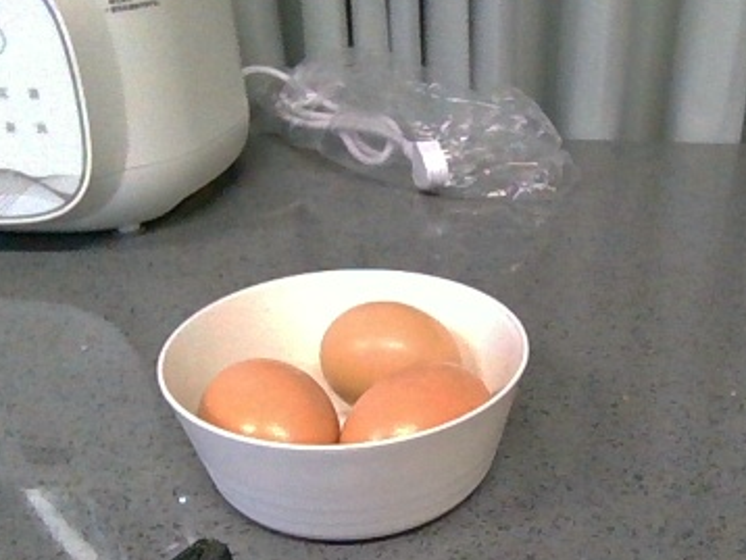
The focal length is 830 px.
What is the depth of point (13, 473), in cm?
28.7
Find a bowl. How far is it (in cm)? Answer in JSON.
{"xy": [386, 486], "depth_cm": 23.6}
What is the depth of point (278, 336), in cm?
31.1
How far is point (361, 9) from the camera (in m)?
0.631
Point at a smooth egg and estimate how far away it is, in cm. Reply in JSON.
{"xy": [265, 400], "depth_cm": 25.4}
